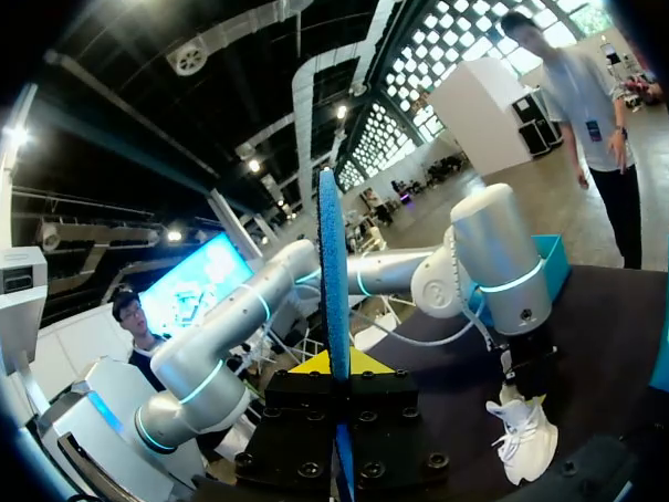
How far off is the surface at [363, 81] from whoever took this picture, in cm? ~572.8 cm
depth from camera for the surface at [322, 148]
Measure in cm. ~794.3 cm
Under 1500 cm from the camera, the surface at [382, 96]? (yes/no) yes
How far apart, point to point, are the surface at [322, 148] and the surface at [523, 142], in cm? ~655.2 cm
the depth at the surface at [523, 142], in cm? ~361.2 cm
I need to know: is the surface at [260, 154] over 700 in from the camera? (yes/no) no
